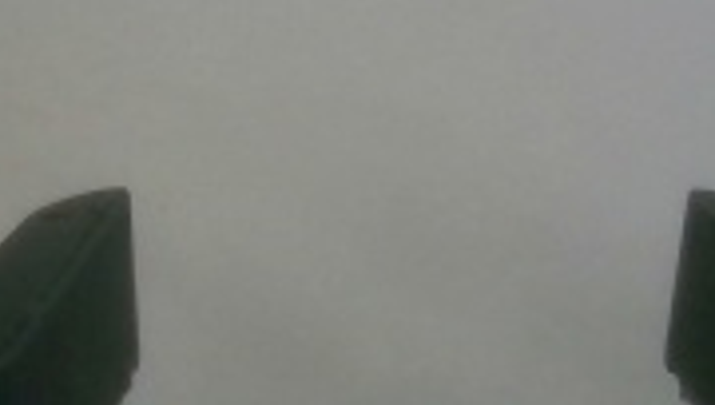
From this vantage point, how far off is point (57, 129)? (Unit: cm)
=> 19.5
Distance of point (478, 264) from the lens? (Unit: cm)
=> 17.5
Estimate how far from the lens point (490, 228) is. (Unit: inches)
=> 7.1
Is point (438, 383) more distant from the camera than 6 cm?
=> Yes.
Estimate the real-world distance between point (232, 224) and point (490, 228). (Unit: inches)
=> 2.1
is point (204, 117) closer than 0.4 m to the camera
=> Yes.
